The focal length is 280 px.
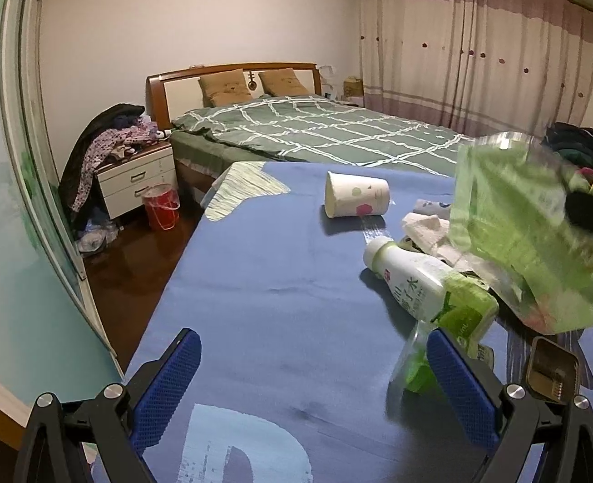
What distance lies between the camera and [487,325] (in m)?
0.191

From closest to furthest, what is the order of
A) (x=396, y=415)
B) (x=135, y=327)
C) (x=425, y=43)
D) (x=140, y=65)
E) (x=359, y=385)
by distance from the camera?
1. (x=396, y=415)
2. (x=359, y=385)
3. (x=135, y=327)
4. (x=140, y=65)
5. (x=425, y=43)

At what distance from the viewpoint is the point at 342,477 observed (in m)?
0.135

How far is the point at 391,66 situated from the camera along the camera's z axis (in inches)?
107.24

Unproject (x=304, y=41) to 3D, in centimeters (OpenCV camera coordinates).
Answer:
(5.7, -221.3, 251.0)

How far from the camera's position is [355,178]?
383mm

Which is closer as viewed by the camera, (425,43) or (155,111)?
(155,111)

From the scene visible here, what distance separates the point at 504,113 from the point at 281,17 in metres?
2.471

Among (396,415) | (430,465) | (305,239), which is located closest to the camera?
(430,465)

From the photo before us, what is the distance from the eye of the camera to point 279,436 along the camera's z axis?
16.1cm

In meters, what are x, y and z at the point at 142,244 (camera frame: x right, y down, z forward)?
(-1.004, 0.008, 1.624)

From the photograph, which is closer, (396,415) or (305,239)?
(396,415)

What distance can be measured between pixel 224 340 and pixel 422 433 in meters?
0.183

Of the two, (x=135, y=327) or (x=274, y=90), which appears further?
(x=274, y=90)

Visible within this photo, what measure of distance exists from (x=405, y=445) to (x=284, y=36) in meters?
3.167

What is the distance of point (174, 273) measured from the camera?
303 millimetres

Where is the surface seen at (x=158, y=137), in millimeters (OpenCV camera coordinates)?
(-1006, -759, 1755)

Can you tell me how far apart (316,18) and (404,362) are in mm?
3480

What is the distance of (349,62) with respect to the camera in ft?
10.082

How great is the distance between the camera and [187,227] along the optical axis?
177.2 centimetres

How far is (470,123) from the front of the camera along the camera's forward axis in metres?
2.368

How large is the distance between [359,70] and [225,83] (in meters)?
1.936

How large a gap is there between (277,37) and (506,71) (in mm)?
2362
